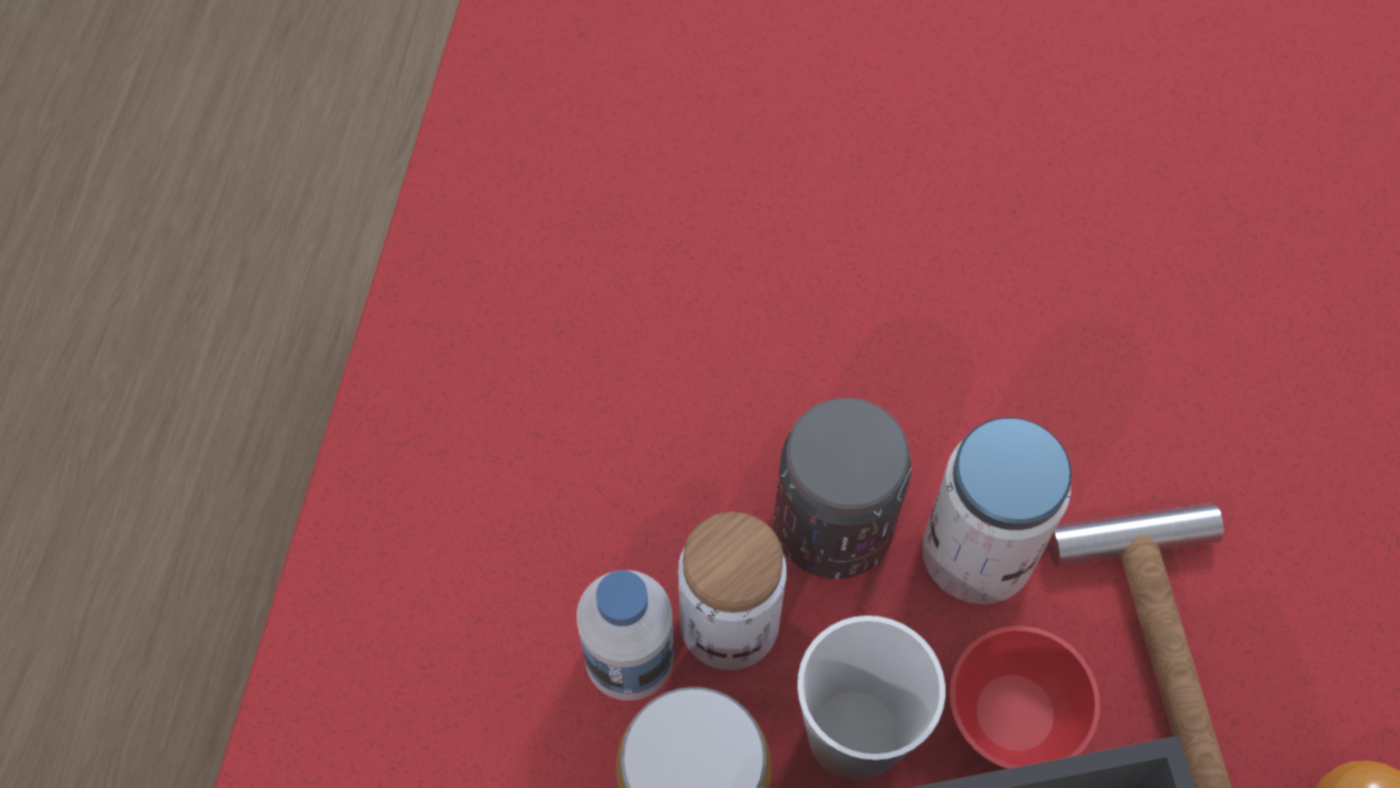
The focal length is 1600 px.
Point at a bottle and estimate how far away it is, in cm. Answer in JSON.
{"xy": [626, 634], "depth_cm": 93.4}
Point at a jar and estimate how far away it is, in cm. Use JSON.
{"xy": [731, 590], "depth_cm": 92.2}
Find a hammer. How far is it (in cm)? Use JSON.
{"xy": [1158, 612], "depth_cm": 101.9}
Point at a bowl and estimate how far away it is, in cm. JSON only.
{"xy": [1023, 697], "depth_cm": 101.5}
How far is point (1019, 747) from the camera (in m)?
1.001
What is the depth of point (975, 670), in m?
1.013
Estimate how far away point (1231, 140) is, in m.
1.213
